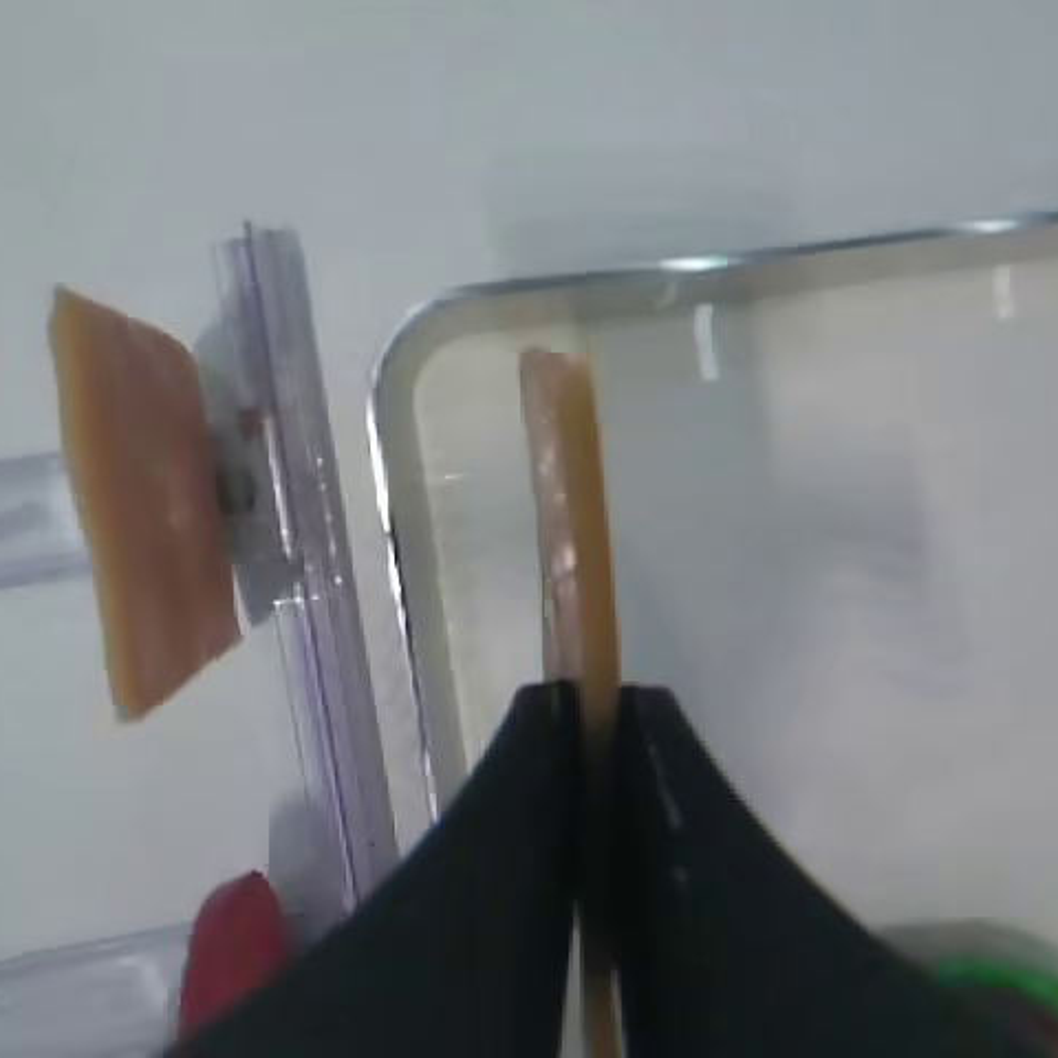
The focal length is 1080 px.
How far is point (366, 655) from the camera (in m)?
0.30
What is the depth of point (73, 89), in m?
0.28
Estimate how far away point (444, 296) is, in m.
0.30
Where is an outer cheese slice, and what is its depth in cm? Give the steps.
Position in the image: (137, 441)
Edge pixels: (111, 308), (184, 682)
Apparent size = √((184 − 111)² + (682 − 308)²) = 381 px
True size ≈ 7.9 cm
Depth = focal length × true size / apparent size = 1080 × 7.9 / 381 = 22.4 cm
